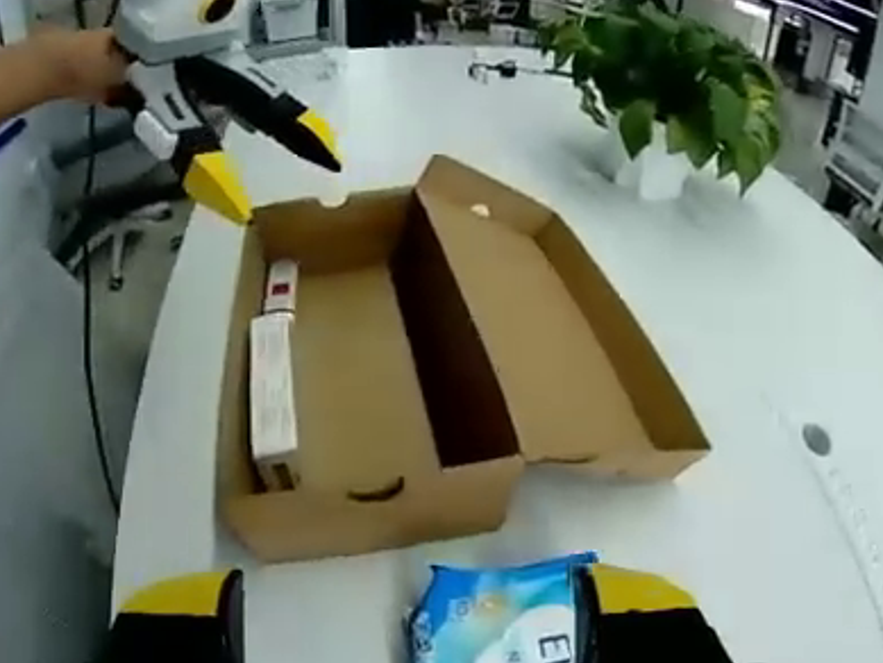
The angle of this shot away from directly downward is 46 deg.
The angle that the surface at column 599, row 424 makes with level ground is 33 deg.
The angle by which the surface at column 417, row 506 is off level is 89 deg.
